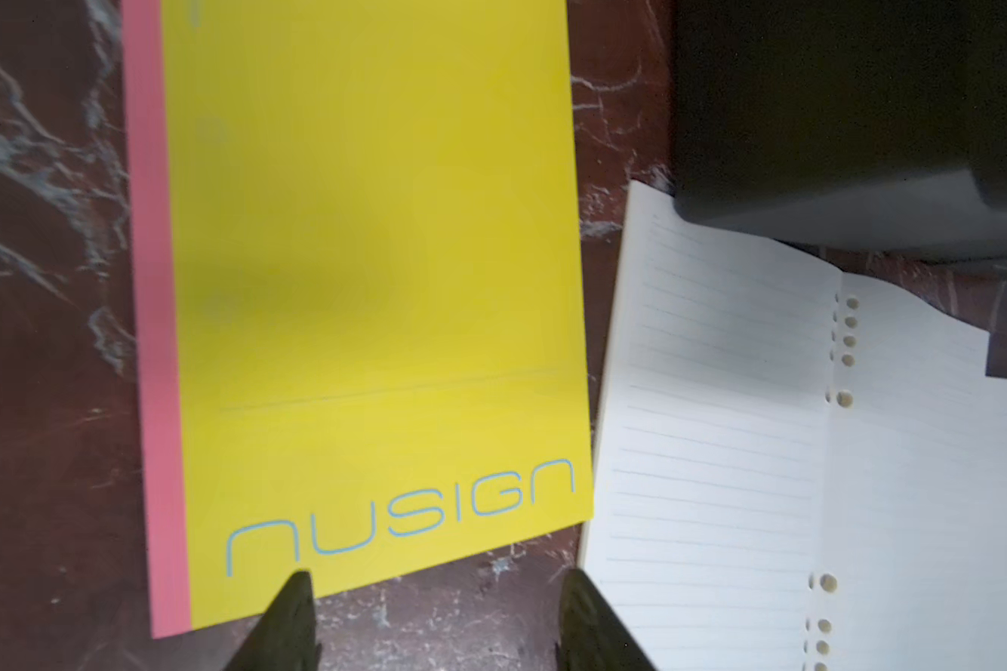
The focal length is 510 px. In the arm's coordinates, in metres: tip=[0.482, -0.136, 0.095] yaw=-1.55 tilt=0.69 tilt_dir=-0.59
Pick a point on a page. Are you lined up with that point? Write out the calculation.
Page: at (696, 558)
Spot straight below the gripper: (337, 491)
Offset right in the picture ≈ 0.158 m
Offset up in the picture ≈ -0.043 m
Picture right, in the arm's axes = (cos(yaw), sin(yaw)) = (cos(-1.55), sin(-1.55)) = (0.021, -1.000)
Picture up, in the arm's axes = (-sin(yaw), cos(yaw)) = (1.000, 0.021)
Move = offset right × picture right + offset up × picture up = 0.158 × (0.021, -1.000) + (-0.043) × (1.000, 0.021) = (-0.040, -0.159) m
Target = tip + move = (0.482, -0.136) + (-0.040, -0.159) = (0.442, -0.295) m
Distance to move = √((-0.040)² + (-0.159)²) = 0.164 m
Lined up (within 0.02 m)? 0.164 ≥ 0.02, so no
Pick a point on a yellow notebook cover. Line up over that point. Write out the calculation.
Yellow notebook cover: at (354, 189)
Spot straight below the gripper: (337, 491)
Offset right in the picture ≈ 0.004 m
Offset up in the picture ≈ 0.090 m
Picture right, in the arm's axes = (cos(yaw), sin(yaw)) = (cos(-1.55), sin(-1.55)) = (0.021, -1.000)
Picture up, in the arm's axes = (-sin(yaw), cos(yaw)) = (1.000, 0.021)
Move = offset right × picture right + offset up × picture up = 0.004 × (0.021, -1.000) + 0.090 × (1.000, 0.021) = (0.090, -0.002) m
Target = tip + move = (0.482, -0.136) + (0.090, -0.002) = (0.572, -0.138) m
Distance to move = √(0.090² + (-0.002)²) = 0.090 m
Lined up already (within 0.02 m)? 0.090 ≥ 0.02, so no
